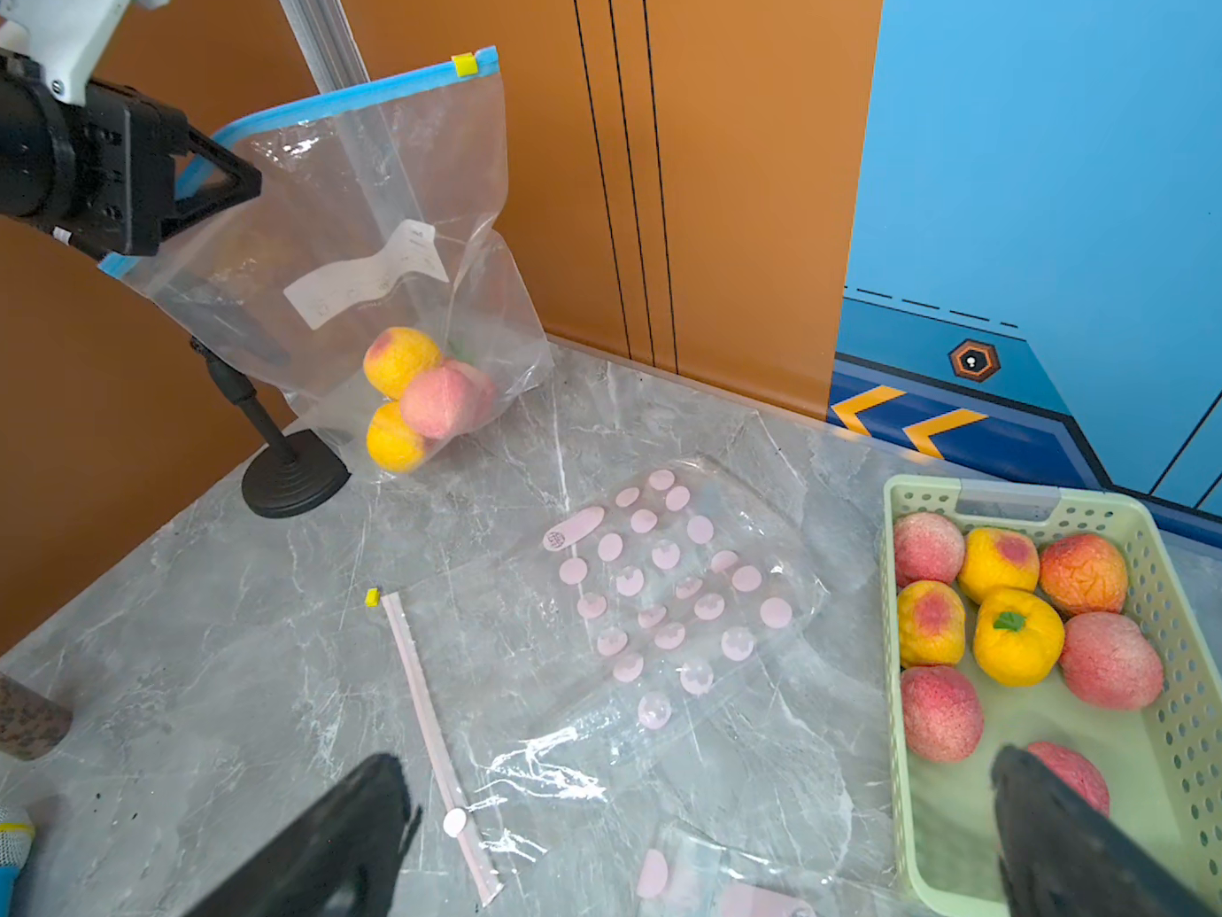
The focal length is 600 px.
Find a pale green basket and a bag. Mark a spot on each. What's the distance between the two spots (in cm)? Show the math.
Pale green basket: pixel (1173, 758), depth ≈ 41.9 cm
Bag: pixel (347, 286), depth ≈ 44.2 cm
Gap in the image plane ≈ 67.4 cm
Depth gap = 44.2 − 41.9 = 2.3 cm
Distance = √(gap in the image plane² + depth gap²) = √(67.4² + 2.3²) = 67.4 cm
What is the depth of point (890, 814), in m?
0.427
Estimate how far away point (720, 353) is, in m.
0.729
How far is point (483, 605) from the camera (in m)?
0.554
